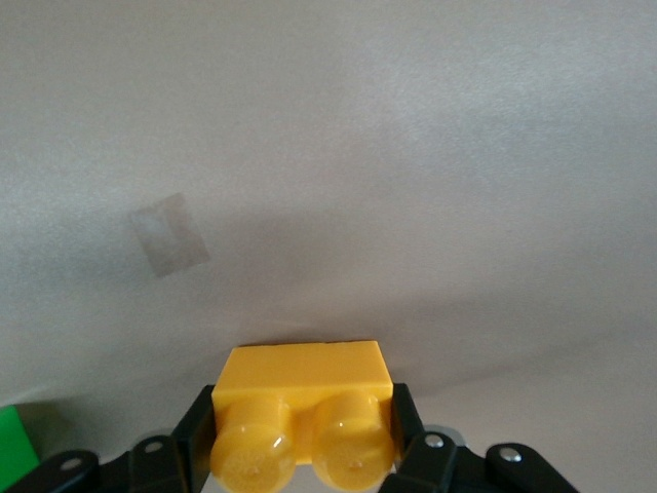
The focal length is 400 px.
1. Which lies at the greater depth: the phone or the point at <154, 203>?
No phone in view
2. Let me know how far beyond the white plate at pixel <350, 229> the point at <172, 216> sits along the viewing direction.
Not in this picture
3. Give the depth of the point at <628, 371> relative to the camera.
7.4 inches
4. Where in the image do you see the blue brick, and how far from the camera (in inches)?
Can't see any blue brick
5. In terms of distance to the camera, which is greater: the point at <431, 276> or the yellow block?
The point at <431, 276>
